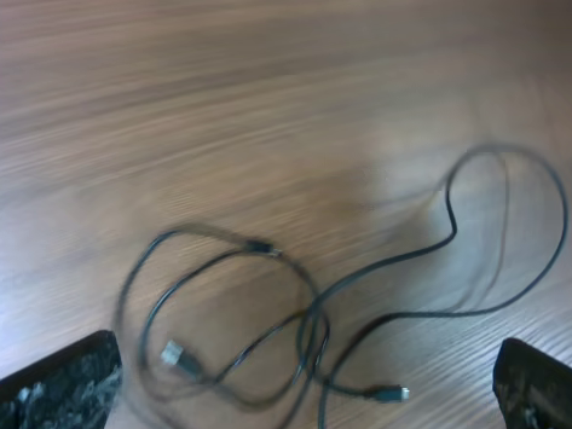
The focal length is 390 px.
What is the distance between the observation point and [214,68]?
0.32 m

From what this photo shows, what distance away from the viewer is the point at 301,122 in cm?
33.7

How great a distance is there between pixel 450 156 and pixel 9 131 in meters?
0.36

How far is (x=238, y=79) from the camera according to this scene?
327mm

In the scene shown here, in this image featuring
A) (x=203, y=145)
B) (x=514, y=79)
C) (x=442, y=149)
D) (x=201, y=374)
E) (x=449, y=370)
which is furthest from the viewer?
(x=514, y=79)

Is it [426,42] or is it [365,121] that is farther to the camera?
[426,42]

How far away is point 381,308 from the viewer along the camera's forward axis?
33.3 centimetres

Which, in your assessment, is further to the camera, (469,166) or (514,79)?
(514,79)

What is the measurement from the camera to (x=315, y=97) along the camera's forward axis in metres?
0.34

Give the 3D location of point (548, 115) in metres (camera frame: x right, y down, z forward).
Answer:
(0.297, -0.112, 0.421)

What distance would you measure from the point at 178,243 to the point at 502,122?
0.35m

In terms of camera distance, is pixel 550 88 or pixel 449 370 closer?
pixel 449 370

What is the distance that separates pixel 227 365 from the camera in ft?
0.96

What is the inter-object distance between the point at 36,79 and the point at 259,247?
0.20 m

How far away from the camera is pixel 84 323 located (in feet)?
0.89

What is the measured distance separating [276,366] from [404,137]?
23.3 cm

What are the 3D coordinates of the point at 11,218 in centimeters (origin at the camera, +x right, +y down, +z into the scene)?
(-18.1, 0.2, 27.0)

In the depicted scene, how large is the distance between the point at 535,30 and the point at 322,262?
38.0 cm

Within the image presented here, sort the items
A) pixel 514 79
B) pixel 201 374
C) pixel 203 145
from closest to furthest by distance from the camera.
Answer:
pixel 201 374 < pixel 203 145 < pixel 514 79

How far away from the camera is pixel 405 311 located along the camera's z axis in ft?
1.11

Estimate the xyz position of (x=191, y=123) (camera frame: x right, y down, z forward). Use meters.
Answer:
(-0.073, -0.071, 0.311)

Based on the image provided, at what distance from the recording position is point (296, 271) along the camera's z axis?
31.7 cm

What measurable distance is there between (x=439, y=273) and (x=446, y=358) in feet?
0.25
